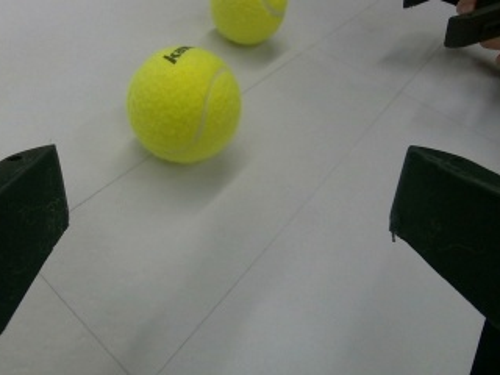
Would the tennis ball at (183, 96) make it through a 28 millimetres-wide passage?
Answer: Nope
